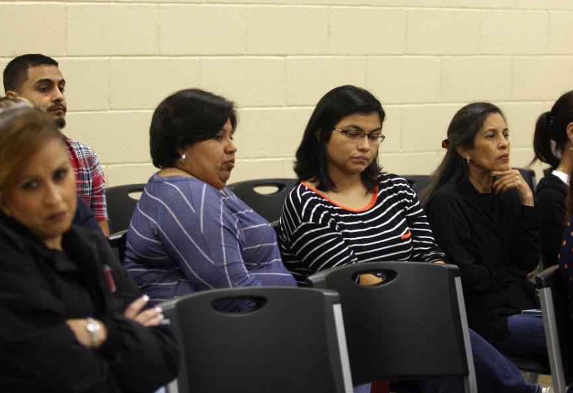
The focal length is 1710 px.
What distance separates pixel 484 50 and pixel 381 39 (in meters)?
0.71

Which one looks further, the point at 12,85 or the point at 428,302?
the point at 12,85

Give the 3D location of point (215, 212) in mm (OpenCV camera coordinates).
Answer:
(-180, 41, 4342)

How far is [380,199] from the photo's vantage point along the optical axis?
539cm

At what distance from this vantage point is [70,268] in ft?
9.79

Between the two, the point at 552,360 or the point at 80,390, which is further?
the point at 552,360

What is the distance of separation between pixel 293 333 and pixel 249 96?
12.0 feet

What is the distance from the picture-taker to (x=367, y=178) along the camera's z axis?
5461 mm

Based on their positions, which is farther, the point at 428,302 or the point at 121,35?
the point at 121,35

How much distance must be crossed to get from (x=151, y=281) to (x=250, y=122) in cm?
314

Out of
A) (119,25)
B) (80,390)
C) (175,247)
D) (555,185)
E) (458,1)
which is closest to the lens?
(80,390)

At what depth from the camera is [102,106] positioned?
22.8 ft

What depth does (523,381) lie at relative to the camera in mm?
4977

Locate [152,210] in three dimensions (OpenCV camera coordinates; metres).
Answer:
(-0.34, 0.04, 4.39)

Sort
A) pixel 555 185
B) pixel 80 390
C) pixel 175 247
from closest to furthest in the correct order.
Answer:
1. pixel 80 390
2. pixel 175 247
3. pixel 555 185

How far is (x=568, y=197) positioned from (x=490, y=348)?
0.53 m

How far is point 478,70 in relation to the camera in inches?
329

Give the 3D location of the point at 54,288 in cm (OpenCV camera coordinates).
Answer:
(-40, 16, 295)

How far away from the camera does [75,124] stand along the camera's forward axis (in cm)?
690

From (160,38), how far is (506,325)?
241 centimetres

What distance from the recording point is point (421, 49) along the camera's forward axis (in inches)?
317

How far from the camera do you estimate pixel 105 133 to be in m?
7.00

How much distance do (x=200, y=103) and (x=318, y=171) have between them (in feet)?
2.72
